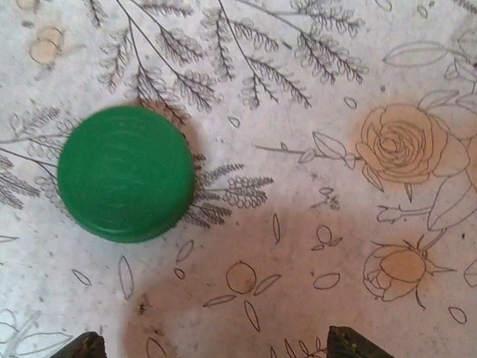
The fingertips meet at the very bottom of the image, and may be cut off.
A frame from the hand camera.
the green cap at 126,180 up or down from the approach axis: Up.
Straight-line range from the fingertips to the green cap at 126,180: 5 centimeters.
